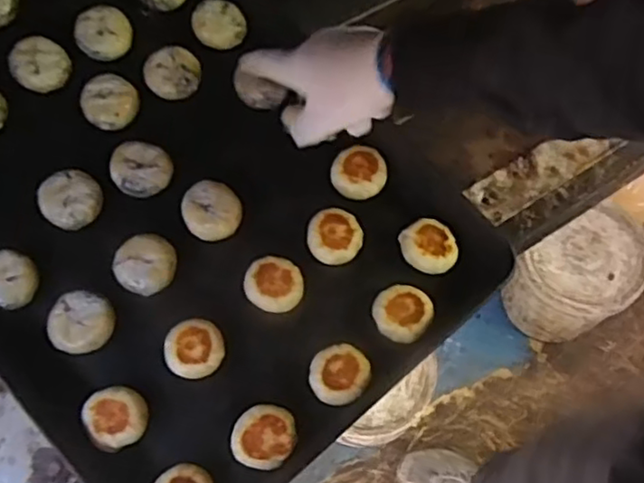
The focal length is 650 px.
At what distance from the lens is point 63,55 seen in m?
0.656

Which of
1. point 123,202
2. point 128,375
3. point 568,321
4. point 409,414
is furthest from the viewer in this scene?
point 568,321

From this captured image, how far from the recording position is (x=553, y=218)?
639 mm

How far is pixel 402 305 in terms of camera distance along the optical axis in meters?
0.563

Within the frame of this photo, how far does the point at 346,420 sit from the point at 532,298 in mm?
811

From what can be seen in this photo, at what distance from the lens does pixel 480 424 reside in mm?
1288

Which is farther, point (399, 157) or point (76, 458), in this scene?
point (399, 157)

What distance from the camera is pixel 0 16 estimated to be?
677 millimetres

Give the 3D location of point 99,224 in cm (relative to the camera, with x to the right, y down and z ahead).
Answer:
(-20.0, -1.3, 60.1)

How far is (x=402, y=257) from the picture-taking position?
23.55 inches

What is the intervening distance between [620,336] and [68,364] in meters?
1.178

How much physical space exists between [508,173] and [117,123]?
383 mm

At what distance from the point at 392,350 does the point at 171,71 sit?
1.111 feet

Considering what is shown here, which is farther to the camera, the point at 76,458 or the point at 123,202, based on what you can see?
the point at 123,202

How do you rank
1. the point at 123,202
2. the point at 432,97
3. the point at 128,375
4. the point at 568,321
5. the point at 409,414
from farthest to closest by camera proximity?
the point at 568,321, the point at 409,414, the point at 123,202, the point at 128,375, the point at 432,97

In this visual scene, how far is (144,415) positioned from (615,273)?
0.968m

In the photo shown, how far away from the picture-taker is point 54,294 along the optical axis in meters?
0.570

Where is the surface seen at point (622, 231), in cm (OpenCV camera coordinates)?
(57.9, -1.8, 121.9)

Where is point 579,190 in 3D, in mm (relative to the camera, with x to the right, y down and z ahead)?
(259, -50, 642)

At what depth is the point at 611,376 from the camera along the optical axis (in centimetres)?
132.3

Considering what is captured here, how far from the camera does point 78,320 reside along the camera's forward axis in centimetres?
55.0

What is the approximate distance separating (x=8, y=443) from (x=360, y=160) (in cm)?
39.8

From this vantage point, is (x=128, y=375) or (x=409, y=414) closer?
(x=128, y=375)
